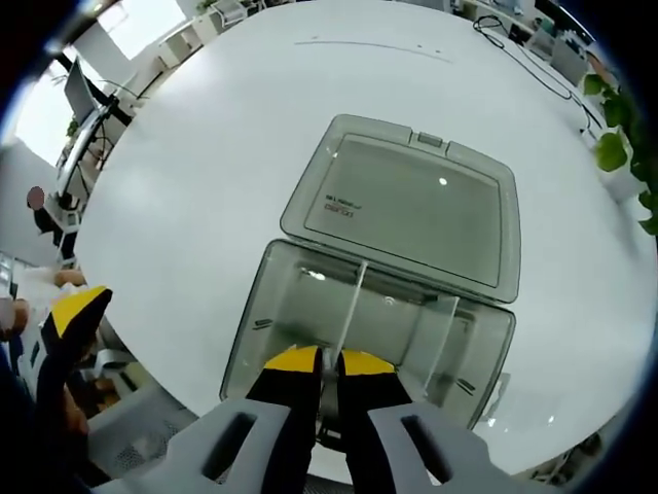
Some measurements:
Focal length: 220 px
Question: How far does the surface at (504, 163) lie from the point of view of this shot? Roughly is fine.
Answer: 6 inches

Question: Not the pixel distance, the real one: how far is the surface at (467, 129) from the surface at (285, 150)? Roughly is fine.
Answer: 8 inches

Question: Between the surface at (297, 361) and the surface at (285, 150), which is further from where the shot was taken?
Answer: The surface at (285, 150)

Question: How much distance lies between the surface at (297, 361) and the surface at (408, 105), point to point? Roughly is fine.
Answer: 10 inches

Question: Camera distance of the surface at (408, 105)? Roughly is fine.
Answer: 8 inches

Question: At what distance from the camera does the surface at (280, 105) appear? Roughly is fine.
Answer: 8 inches

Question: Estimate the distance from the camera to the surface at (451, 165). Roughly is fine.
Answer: 6 inches

